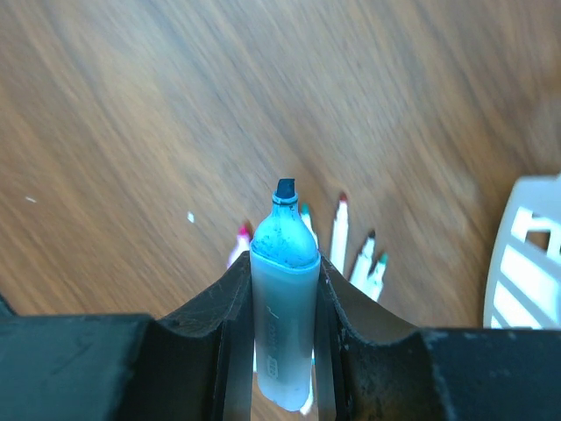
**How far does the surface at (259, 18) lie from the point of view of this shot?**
0.191 metres.

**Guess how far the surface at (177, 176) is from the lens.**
0.218 metres.

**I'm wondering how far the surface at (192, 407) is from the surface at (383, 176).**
0.178 metres.

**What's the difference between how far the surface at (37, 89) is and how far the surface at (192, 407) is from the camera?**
0.154 metres.

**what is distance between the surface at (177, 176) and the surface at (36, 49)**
0.111 metres.

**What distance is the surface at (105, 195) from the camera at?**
0.225 metres.

